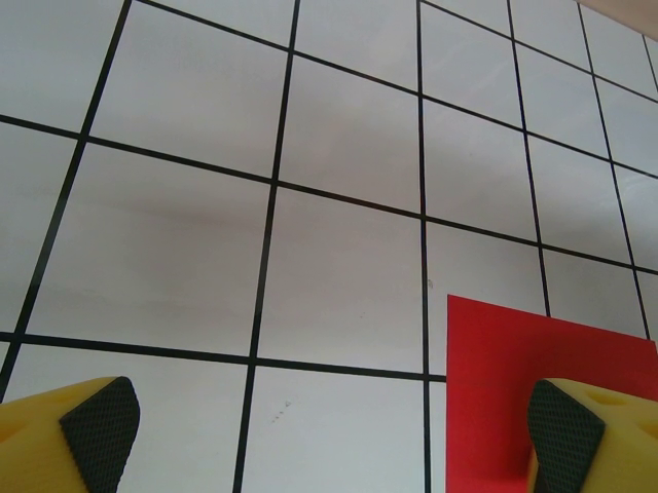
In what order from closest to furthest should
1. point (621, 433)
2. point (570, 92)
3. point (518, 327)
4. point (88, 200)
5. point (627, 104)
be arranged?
point (621, 433)
point (88, 200)
point (518, 327)
point (570, 92)
point (627, 104)

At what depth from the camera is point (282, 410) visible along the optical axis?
0.20m

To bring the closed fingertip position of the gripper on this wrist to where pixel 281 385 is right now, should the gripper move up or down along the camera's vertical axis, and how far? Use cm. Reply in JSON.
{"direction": "down", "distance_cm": 3.3}

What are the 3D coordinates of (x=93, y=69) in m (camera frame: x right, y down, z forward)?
(-0.126, -0.097, 0.216)

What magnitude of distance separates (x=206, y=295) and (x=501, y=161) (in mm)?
238

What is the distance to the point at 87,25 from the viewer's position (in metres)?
0.22

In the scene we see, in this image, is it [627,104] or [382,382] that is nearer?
[382,382]

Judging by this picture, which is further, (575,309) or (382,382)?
(575,309)

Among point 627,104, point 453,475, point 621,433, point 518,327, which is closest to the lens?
point 621,433

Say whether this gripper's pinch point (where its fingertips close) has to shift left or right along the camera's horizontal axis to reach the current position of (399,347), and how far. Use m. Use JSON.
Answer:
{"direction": "right", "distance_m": 0.039}

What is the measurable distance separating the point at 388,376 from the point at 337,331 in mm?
38

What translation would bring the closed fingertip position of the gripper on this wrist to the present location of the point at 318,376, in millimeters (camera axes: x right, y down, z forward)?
(-6, 31, 115)

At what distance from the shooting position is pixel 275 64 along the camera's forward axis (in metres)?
0.26

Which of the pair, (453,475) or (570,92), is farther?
(570,92)

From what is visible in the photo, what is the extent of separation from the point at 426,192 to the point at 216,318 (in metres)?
0.16

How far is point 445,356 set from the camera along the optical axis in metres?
0.24

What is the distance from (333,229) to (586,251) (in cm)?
21.1

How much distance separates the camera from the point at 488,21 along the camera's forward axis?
1.182 ft

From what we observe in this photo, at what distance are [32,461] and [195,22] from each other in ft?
0.84

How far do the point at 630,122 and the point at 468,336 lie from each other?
311 mm

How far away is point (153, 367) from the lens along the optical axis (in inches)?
7.21

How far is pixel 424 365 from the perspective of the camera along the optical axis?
0.761 ft

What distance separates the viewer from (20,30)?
20.9cm

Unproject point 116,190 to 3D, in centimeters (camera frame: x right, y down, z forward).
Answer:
(-10.5, -2.9, 20.1)

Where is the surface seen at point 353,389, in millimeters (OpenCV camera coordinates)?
(14, 74, 213)

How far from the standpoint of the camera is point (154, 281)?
0.19 m

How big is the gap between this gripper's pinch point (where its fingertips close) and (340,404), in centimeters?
12.3
